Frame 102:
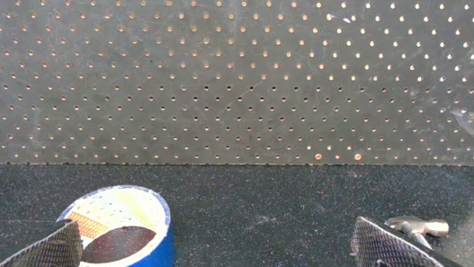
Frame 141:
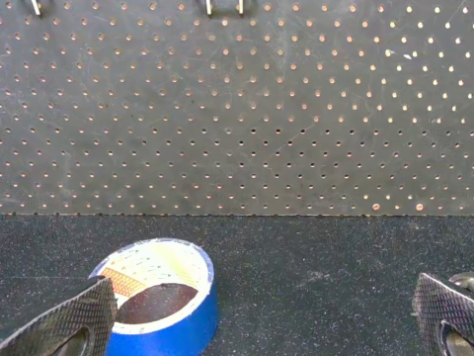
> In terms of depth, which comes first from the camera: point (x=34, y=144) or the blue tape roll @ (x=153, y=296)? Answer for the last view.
the blue tape roll @ (x=153, y=296)
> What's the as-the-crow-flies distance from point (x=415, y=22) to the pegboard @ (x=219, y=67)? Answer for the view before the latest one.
211 millimeters
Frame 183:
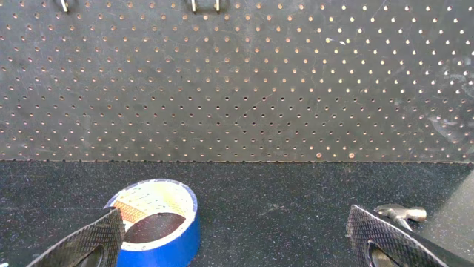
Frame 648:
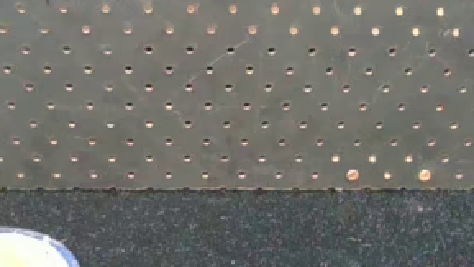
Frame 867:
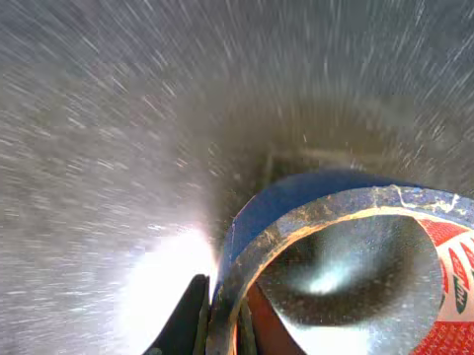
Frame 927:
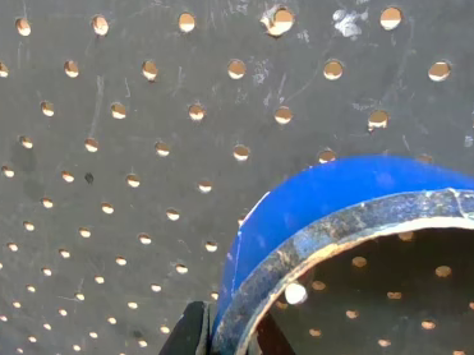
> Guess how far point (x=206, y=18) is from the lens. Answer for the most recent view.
113 millimeters
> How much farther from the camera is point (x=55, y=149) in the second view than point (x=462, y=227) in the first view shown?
55 millimeters
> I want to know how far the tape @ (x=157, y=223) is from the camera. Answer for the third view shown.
282 millimeters
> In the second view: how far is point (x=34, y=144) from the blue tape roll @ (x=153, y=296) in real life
214 millimeters
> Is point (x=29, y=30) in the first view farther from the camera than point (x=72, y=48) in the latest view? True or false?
true
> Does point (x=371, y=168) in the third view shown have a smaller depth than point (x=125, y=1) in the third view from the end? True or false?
false
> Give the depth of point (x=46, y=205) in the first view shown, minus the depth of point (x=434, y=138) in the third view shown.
-57 millimeters
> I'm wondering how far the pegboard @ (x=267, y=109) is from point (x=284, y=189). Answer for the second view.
93 millimeters
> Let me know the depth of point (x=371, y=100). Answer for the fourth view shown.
367 millimeters
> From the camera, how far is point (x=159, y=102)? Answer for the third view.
340 millimeters
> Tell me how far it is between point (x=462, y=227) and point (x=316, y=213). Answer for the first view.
144 millimeters
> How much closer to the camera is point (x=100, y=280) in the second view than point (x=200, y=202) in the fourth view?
277 millimeters
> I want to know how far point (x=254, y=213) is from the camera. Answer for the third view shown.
295 millimeters
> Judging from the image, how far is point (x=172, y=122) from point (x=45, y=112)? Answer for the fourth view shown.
85 millimeters
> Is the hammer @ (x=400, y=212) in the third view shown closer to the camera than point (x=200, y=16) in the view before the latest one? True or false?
false
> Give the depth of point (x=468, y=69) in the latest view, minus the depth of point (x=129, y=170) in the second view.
-264 millimeters
